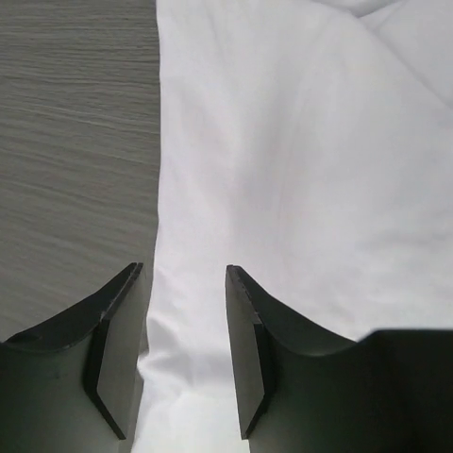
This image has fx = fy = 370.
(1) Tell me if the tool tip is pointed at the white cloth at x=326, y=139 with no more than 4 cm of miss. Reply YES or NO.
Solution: NO
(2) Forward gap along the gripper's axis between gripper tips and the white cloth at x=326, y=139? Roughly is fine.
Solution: Approx. 11 cm
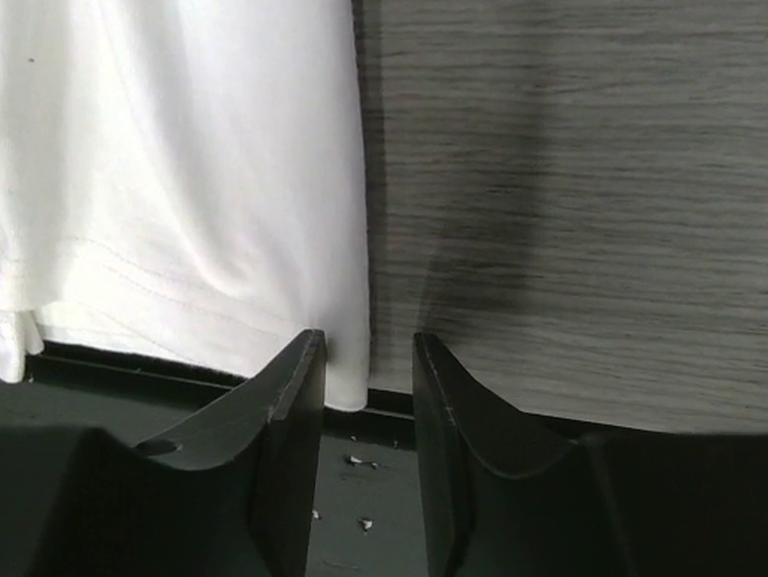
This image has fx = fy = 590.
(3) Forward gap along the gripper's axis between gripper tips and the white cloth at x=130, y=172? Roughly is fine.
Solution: Approx. 3 cm
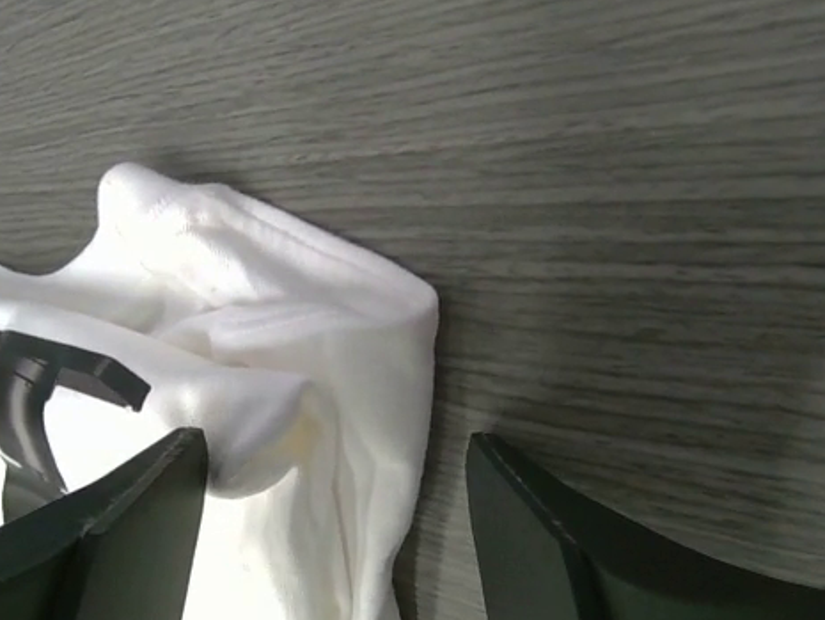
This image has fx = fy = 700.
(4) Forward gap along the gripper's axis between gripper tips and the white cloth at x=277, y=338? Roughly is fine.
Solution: Approx. 2 cm
